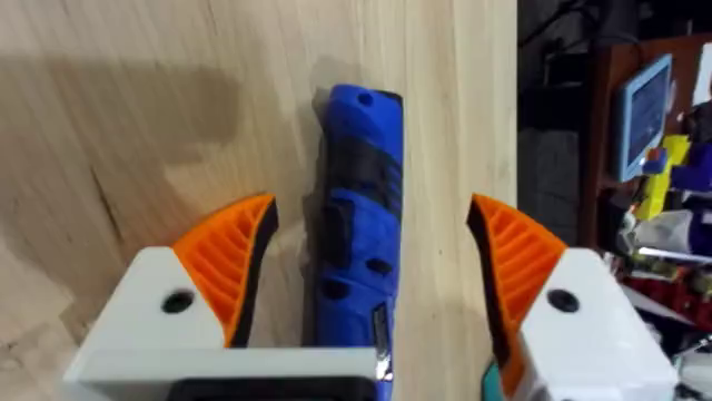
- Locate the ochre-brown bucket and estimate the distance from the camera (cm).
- ochre-brown bucket not found
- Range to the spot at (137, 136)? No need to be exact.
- 16 cm
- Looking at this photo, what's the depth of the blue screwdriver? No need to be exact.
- 20 cm
